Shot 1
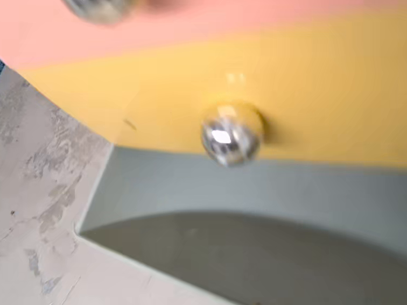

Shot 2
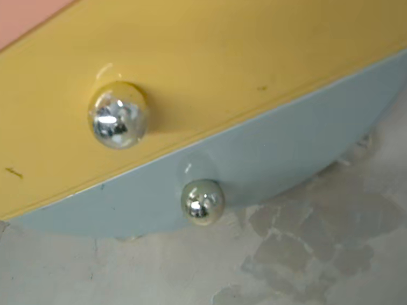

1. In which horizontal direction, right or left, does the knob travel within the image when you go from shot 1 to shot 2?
Left
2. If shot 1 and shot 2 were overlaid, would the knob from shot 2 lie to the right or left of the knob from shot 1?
Left
